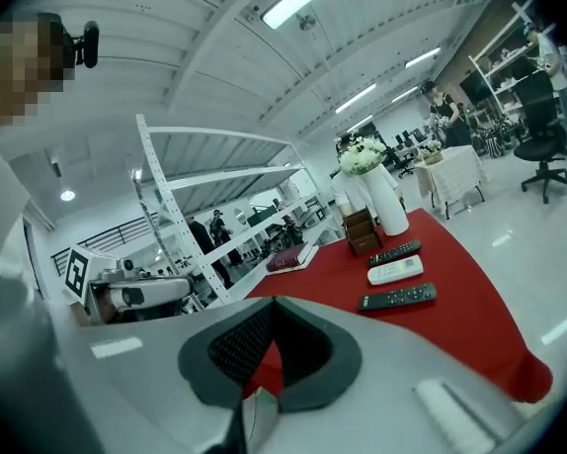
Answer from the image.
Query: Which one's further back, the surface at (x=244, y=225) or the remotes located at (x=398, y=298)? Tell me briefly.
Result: The surface at (x=244, y=225), I'd say.
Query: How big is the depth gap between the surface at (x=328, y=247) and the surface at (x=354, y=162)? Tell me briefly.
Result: Around 297 mm, I think.
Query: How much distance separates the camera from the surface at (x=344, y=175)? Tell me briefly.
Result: Depth: 1153 mm.
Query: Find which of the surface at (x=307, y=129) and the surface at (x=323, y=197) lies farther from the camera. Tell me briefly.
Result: The surface at (x=307, y=129) lies farther out.
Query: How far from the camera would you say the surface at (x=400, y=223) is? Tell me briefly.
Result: 441 mm or so.
